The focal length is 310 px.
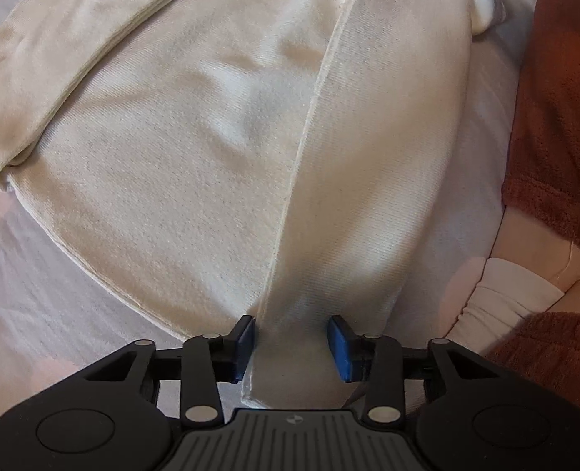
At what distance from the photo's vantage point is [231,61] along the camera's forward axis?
151 mm

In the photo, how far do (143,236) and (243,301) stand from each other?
0.059 meters

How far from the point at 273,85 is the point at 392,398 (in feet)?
0.496

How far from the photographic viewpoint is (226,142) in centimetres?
14.8

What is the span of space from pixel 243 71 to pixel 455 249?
0.155 m

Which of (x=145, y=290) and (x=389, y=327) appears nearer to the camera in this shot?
(x=145, y=290)

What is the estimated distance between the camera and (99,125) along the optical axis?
0.474 feet

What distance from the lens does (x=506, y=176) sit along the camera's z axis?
176mm

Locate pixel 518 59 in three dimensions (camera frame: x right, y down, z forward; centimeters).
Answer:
(20.2, -16.0, 18.6)

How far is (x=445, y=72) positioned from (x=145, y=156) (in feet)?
0.557

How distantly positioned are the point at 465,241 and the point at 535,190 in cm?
7.5

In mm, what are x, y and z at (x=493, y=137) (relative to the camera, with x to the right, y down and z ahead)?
(136, -68, 169)

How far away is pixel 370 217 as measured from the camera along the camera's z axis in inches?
5.17

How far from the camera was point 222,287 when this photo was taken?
0.144 m

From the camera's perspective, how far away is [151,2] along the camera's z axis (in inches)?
5.91

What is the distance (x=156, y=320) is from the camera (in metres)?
0.139

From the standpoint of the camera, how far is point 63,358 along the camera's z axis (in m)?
0.134

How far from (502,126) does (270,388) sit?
0.225 metres

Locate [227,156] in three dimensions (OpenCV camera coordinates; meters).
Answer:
(-0.031, -0.039, 0.147)
